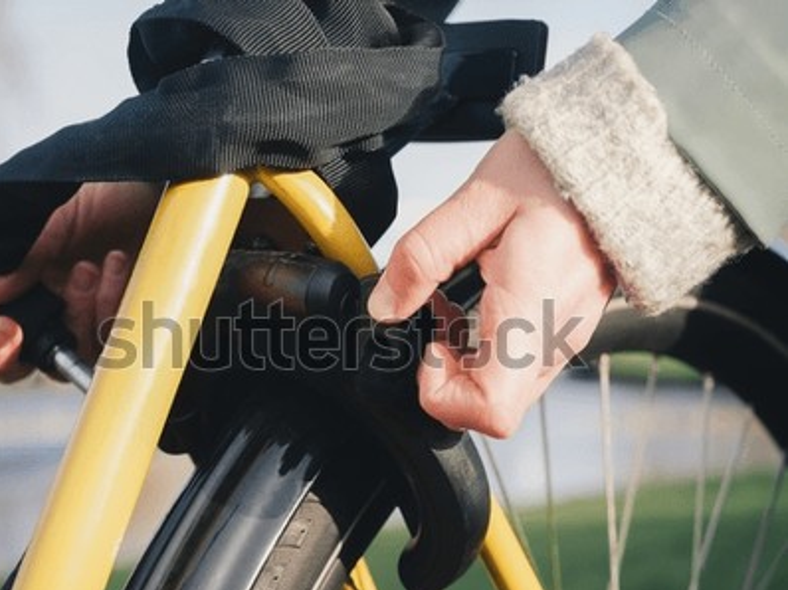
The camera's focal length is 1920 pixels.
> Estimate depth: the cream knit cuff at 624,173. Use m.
0.848 meters.
